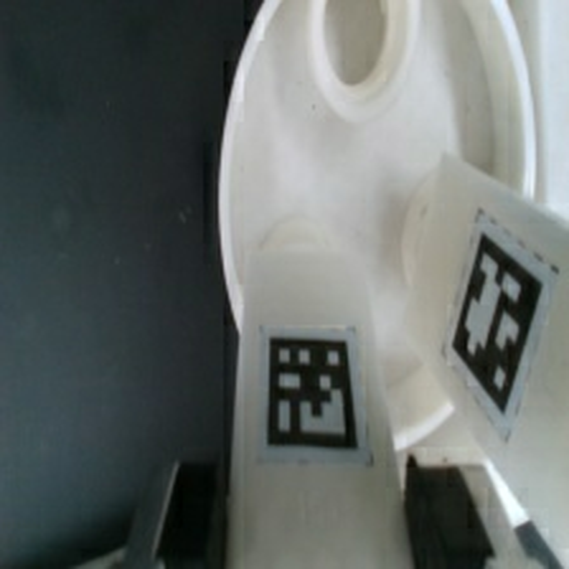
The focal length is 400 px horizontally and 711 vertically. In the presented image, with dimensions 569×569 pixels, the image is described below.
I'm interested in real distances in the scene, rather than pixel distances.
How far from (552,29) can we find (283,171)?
0.088m

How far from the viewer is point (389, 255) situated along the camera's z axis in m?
0.155

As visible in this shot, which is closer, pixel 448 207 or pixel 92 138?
pixel 448 207

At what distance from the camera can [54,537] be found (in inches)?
7.04

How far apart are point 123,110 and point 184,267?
1.56 inches

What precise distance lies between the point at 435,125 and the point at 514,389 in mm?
68

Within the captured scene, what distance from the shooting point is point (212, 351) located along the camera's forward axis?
0.548ft

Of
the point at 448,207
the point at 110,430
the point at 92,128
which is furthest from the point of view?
the point at 110,430

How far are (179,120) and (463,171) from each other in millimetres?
99

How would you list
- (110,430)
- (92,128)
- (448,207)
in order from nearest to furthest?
(448,207) < (92,128) < (110,430)

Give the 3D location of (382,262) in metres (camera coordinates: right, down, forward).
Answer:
(0.036, -0.004, 0.156)

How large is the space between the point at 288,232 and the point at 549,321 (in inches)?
3.36

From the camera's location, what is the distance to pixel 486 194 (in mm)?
112

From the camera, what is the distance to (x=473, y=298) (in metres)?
0.112

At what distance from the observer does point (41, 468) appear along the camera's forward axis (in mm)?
173

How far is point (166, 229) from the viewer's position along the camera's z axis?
0.515 feet

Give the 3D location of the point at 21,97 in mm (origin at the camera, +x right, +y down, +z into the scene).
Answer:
(-97, -37, 146)

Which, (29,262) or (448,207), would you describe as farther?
(29,262)

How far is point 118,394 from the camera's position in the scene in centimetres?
16.8

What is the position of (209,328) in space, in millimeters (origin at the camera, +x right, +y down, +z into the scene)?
(-33, 11, 165)

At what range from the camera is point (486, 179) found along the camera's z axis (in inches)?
4.52

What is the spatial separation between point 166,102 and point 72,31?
1.36 inches

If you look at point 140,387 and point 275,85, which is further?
point 140,387
